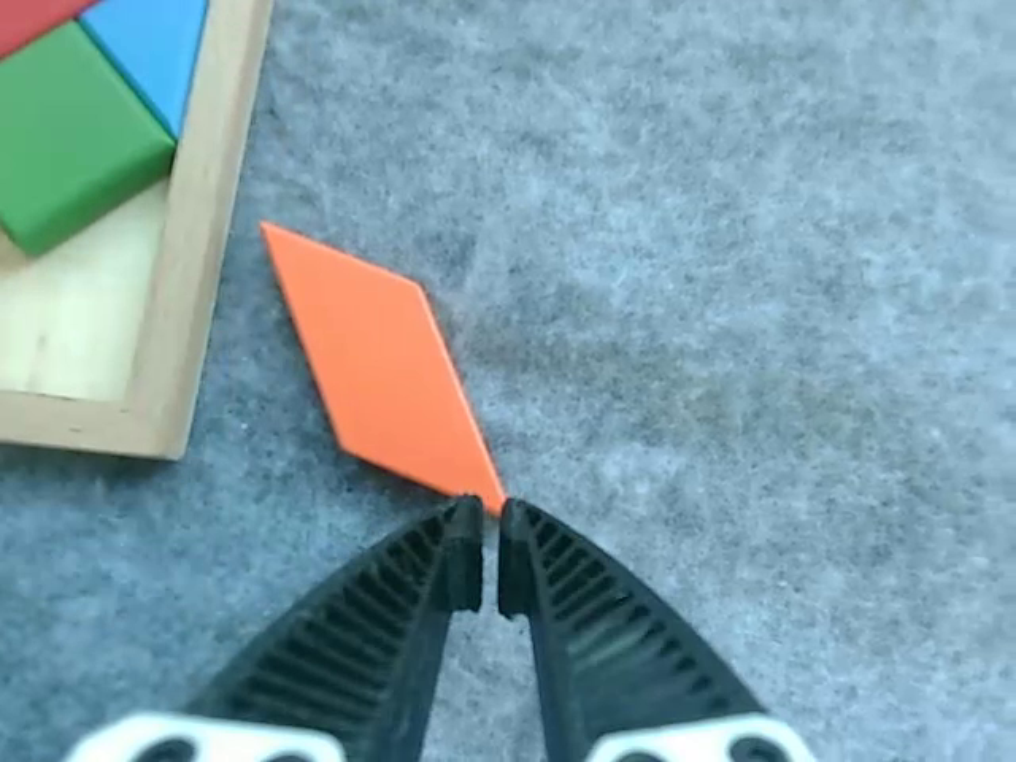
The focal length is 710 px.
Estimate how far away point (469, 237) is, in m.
0.152
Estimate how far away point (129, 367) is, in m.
0.140
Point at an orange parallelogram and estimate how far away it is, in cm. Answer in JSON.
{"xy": [381, 365], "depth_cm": 13.5}
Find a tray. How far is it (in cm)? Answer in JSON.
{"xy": [191, 288], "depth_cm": 13.4}
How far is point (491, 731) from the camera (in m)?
0.135
